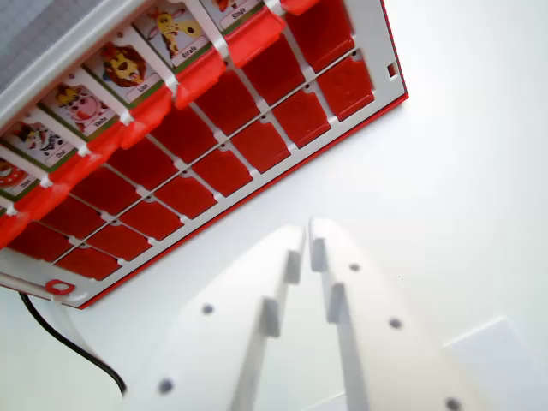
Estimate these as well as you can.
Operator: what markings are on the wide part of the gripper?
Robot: small dark round dots
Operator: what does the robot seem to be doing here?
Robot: probably playing a guessing game with picture cards
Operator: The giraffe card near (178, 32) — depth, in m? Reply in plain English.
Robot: Looks like 0.138 m.
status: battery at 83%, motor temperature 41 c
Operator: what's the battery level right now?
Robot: the battery is at 83%.
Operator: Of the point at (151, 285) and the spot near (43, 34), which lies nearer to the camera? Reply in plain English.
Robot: The closer one is the spot near (43, 34).
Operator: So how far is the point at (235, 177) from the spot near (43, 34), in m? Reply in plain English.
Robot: Estimated: 0.119 m.
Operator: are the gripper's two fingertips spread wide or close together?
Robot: they're close together, with only a thin gap between them.
